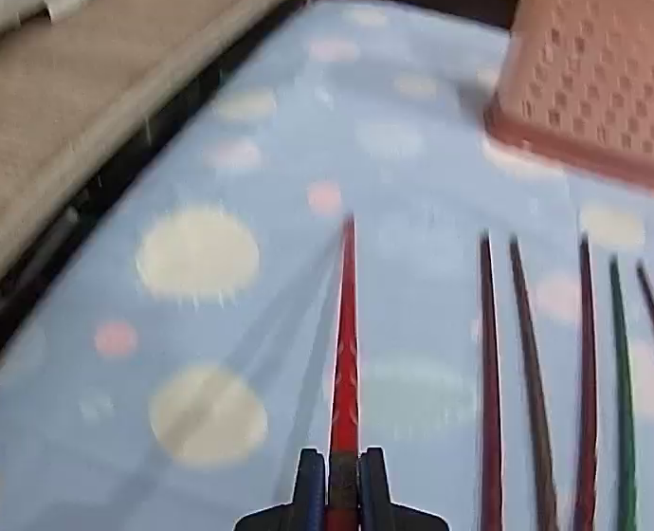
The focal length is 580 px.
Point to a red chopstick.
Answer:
(344, 352)

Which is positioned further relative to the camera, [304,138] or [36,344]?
[304,138]

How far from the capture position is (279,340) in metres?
0.26

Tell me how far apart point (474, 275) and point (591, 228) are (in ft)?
0.34

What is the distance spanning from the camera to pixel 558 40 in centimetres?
33.7

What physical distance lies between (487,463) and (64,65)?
0.29 m

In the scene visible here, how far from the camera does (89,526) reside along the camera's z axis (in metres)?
0.19

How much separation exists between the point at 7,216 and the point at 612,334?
0.29 m

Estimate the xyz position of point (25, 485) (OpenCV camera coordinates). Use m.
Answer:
(-0.118, 0.083, 0.193)

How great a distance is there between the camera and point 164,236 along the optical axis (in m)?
0.29

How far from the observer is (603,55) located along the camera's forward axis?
1.095ft

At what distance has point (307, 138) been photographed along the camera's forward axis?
0.36 m

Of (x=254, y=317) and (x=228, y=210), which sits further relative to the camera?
(x=228, y=210)

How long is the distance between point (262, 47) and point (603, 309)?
0.33m

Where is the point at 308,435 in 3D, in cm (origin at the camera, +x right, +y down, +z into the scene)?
(-0.8, 6.8, 22.6)

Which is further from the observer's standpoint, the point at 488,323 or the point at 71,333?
the point at 488,323

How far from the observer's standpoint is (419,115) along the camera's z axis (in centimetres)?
40.6

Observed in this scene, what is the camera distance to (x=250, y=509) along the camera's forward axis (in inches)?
7.93

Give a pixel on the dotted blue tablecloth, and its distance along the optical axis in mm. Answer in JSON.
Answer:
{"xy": [245, 284], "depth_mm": 277}
